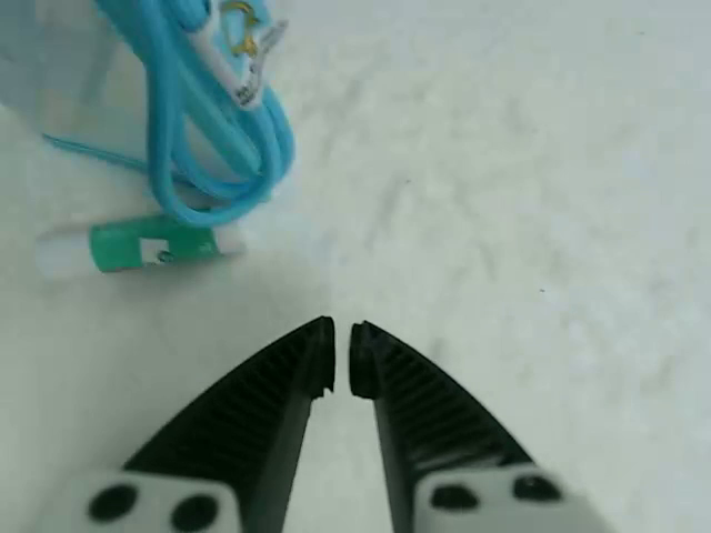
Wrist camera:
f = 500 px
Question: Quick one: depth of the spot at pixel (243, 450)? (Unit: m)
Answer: 0.088 metres

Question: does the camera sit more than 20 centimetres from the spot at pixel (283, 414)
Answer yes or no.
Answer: no

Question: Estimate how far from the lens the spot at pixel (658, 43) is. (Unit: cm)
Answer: 25.8 centimetres

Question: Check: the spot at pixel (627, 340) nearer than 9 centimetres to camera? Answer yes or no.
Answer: no

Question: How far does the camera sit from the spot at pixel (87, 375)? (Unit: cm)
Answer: 19.4 centimetres

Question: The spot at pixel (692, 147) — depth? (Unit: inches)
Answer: 9.3 inches

